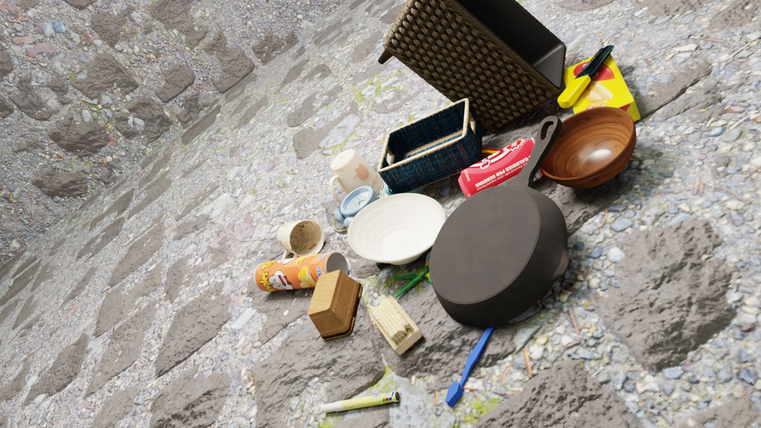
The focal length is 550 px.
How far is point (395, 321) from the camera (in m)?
0.837
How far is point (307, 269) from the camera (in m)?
1.058
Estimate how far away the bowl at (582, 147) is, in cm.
84.2
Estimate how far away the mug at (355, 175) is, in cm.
119.8
